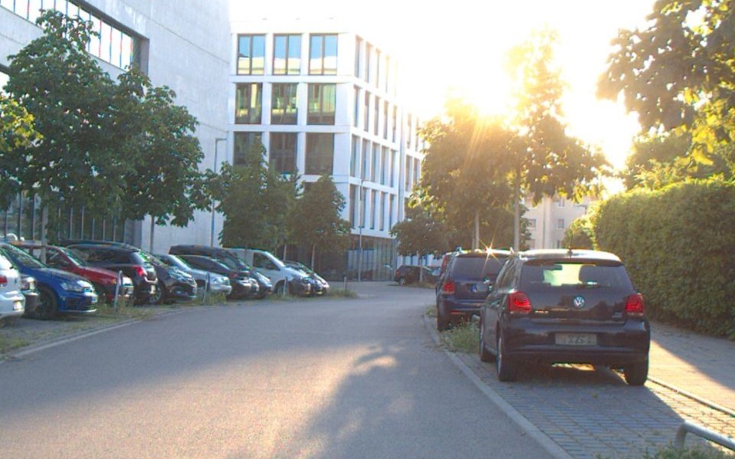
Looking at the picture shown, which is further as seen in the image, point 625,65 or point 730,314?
point 730,314

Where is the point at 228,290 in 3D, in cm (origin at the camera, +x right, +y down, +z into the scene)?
(-451, 185, 3964)

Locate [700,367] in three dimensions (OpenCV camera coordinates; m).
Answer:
(4.13, 1.65, 15.92)

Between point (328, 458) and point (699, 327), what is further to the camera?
point (699, 327)

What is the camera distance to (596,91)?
24.9ft

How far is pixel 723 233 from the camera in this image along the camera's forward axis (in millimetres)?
21433

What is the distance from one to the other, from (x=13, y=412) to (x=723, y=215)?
1413cm

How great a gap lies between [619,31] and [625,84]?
3.04 feet

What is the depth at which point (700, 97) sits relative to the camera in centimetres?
793

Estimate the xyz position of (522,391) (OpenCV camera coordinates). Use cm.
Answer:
(160, 161, 1308)

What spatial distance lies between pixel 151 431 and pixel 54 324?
12.7 m

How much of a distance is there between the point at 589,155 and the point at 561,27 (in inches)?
83.8

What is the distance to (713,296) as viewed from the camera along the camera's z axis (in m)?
21.9

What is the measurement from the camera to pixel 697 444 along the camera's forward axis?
29.9 ft

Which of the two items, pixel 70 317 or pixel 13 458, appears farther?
pixel 70 317

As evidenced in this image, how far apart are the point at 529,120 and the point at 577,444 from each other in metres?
9.76

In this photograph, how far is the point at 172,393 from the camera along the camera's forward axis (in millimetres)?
12304

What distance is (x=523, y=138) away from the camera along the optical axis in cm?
1847

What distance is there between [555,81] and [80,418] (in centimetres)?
1045

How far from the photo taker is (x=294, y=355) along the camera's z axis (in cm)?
1684

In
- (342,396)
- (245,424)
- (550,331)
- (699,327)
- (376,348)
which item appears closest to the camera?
(245,424)

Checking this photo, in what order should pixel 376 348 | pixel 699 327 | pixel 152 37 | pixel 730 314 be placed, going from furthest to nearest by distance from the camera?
pixel 152 37
pixel 699 327
pixel 730 314
pixel 376 348

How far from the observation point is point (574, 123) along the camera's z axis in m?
18.3
